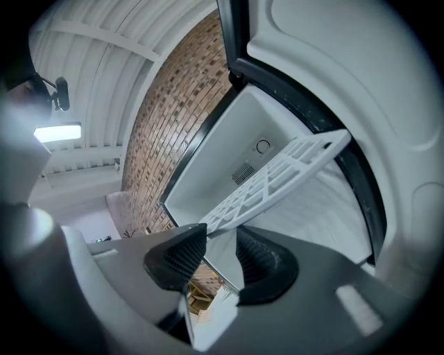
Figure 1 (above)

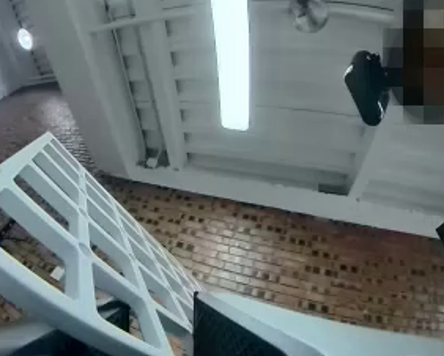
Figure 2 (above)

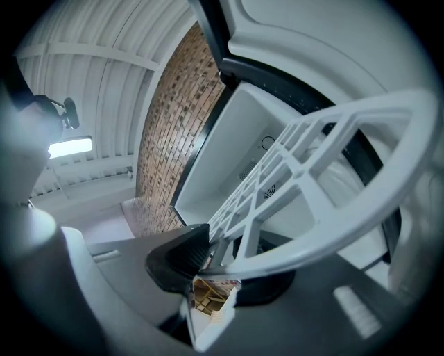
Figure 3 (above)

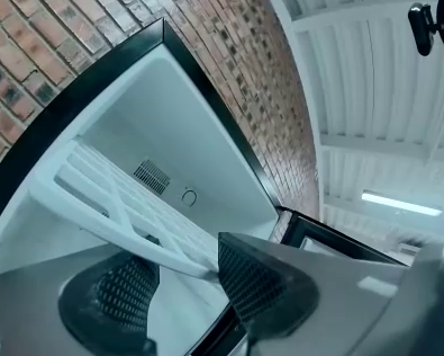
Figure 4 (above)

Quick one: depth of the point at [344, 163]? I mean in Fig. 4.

~244.8cm.

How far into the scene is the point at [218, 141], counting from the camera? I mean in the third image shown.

~21.2cm.

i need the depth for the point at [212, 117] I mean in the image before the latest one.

~17.8cm.

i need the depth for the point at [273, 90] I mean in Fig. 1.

~8.8cm.

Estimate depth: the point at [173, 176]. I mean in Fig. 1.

~25.7cm.

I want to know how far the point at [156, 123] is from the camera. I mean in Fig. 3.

~90.1cm.

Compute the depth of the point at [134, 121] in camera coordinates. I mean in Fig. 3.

~125.0cm.

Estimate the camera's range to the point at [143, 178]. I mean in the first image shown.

~101.7cm.

